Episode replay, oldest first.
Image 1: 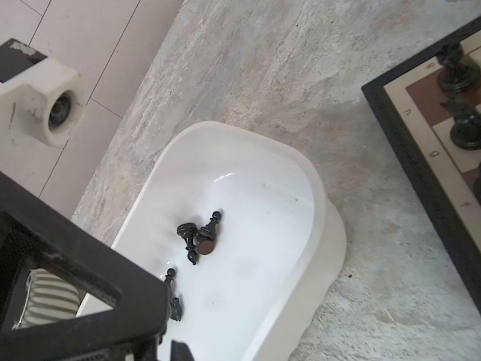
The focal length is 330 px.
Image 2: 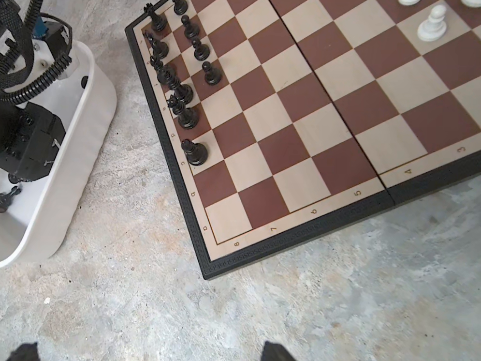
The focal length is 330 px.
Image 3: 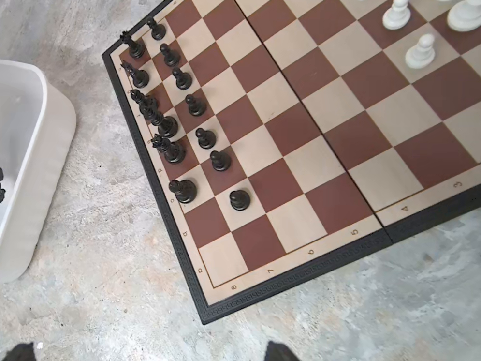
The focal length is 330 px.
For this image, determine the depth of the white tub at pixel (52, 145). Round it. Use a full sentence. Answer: From where the picture was taken, the white tub at pixel (52, 145) is about 31 cm away.
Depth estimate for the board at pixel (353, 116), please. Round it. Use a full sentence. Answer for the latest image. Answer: The z-distance from the camera to the board at pixel (353, 116) is 27 cm.
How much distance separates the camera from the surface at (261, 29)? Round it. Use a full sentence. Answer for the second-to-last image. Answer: Seen from the camera, the surface at (261, 29) lies at a depth of 32 cm.
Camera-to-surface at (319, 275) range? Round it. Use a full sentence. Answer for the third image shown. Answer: The estimated depth of the surface at (319, 275) from the camera is 26 cm.
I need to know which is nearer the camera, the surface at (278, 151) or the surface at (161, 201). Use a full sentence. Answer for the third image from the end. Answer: In the comparison between the surface at (278, 151) and the surface at (161, 201), the closer to the camera is the surface at (278, 151).
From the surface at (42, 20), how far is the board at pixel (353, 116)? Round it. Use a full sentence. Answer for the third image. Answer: The estimated distance from the board at pixel (353, 116) to the surface at (42, 20) is 43 cm.
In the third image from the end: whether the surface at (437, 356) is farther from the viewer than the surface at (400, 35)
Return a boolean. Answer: False
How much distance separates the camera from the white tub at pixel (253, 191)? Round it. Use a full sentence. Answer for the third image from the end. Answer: The white tub at pixel (253, 191) is at a depth of 30 cm.
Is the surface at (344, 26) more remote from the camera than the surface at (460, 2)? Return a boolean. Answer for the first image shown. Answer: True
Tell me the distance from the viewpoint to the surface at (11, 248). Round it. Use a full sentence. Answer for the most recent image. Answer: As far as I can tell, the surface at (11, 248) is 29 cm from the camera.
